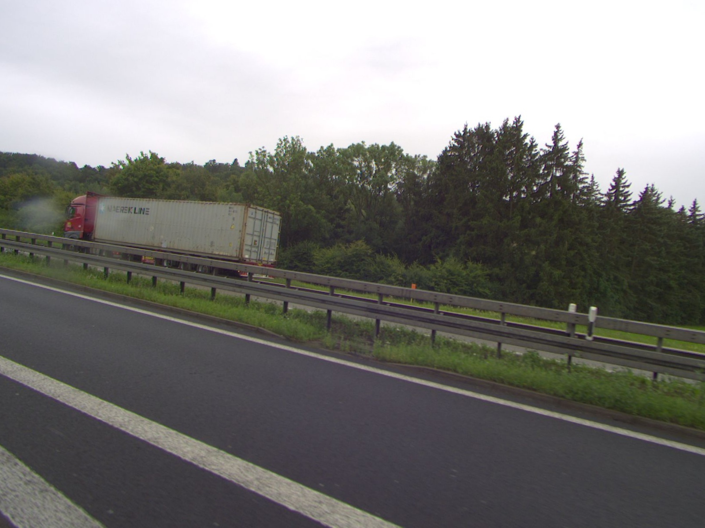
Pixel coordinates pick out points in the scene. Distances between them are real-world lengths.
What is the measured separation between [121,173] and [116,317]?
38.7 m

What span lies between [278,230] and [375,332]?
12.3m

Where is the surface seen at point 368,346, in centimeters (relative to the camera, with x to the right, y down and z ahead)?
(32, 155, 836)

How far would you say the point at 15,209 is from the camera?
59.6m

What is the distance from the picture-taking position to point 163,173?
42078 mm

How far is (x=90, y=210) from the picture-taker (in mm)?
26704

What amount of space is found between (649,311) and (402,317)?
49511 millimetres

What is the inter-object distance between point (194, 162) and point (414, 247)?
28671 mm

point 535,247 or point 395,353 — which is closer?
point 395,353

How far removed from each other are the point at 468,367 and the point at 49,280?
1377 cm

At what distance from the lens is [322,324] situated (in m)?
10.4

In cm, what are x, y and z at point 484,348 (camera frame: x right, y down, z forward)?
(293, 180, 949)

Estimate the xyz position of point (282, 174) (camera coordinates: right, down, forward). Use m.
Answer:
(-8.50, -10.52, 53.74)

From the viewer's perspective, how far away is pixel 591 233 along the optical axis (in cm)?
4913

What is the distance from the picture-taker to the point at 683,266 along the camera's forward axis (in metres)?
51.5

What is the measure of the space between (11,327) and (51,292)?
542 centimetres

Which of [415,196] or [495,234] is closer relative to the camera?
[495,234]

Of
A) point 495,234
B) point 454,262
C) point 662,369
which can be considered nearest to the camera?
point 662,369

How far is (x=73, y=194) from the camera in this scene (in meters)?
58.3

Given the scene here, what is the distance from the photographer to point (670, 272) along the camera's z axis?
156 ft

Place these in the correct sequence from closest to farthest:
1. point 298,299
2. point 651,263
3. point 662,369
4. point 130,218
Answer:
point 662,369, point 298,299, point 130,218, point 651,263

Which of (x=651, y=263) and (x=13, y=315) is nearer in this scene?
(x=13, y=315)

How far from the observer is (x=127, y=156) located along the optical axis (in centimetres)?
4507
